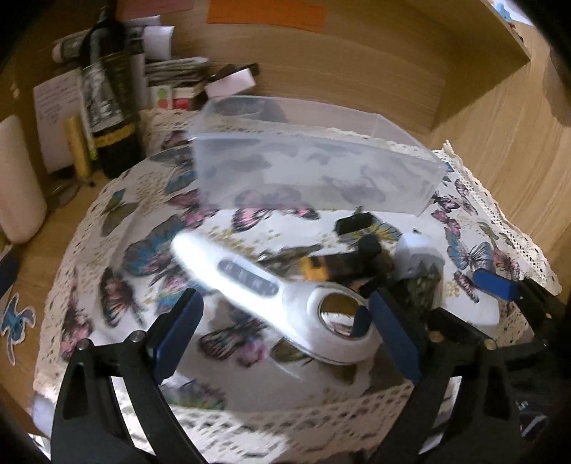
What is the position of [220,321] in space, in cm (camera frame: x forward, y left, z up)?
(12.4, 4.0, -5.7)

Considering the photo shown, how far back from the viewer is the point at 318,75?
335 millimetres

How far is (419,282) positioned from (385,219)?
3.86 inches

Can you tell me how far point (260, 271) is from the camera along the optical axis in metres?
0.134

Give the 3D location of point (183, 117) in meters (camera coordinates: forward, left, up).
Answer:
(0.260, 0.146, 0.161)

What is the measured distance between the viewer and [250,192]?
0.185 metres

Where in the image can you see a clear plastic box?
[314,167]

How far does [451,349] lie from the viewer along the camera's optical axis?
0.051 meters

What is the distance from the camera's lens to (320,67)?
32.3 cm

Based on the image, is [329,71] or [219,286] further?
[329,71]

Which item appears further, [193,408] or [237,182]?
[237,182]

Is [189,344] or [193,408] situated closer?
[193,408]

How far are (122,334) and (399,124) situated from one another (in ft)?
1.887

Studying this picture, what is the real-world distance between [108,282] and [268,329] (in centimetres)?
11.9

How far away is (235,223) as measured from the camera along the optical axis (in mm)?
183

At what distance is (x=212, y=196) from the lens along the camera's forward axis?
0.591 feet

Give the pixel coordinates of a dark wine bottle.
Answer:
[106, 93]

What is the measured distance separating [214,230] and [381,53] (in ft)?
1.464

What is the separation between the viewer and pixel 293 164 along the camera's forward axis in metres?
0.169
